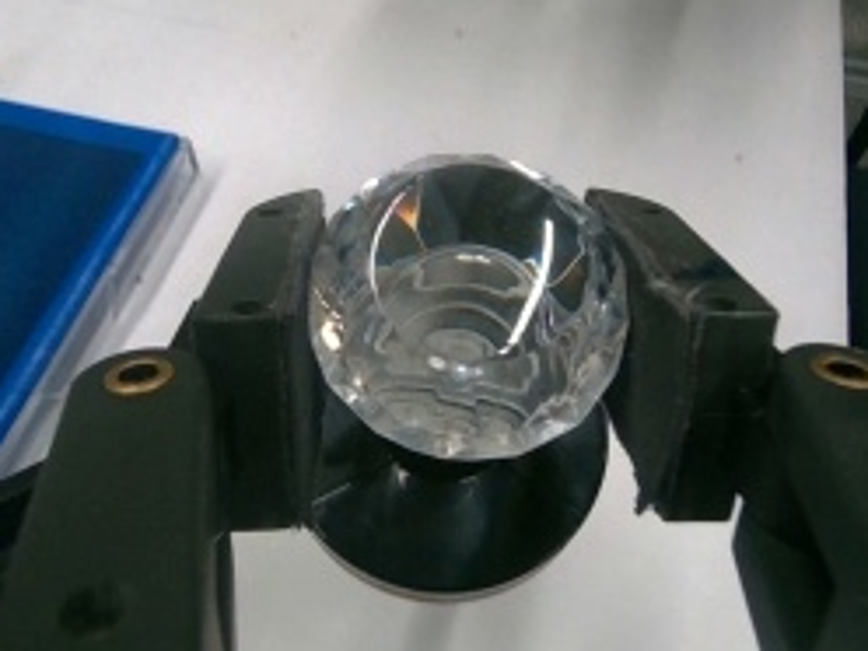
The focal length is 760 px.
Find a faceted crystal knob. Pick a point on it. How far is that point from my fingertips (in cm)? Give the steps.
Where the fingertips would meet: at (447, 272), depth ≈ 10.8 cm
Faceted crystal knob: at (491, 288), depth ≈ 9.2 cm
Ahead = object depth - fingertip depth = 9.2 - 10.8 = -1.6 cm
Right of the fingertips ≈ 0.5 cm
Down from the fingertips ≈ 0.3 cm
Total distance = √(ahead² + right² + down²) = √((-1.6)² + 0.5² + 0.3²) = 1.7 cm
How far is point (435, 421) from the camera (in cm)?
8.7
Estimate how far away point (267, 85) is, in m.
0.25
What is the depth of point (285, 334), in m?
0.08
